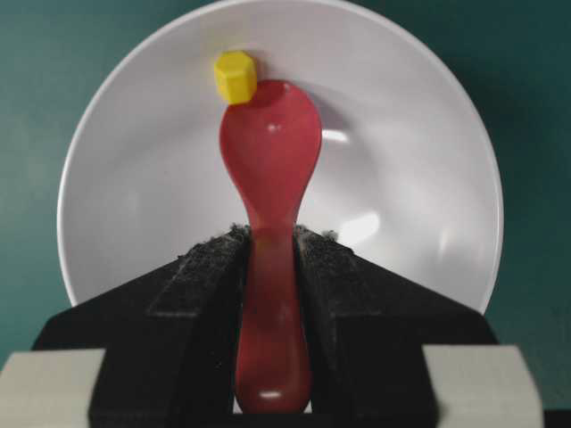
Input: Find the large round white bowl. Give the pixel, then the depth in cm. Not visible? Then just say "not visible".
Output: (419, 178), 22 centimeters
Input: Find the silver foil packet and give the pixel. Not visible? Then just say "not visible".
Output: not visible
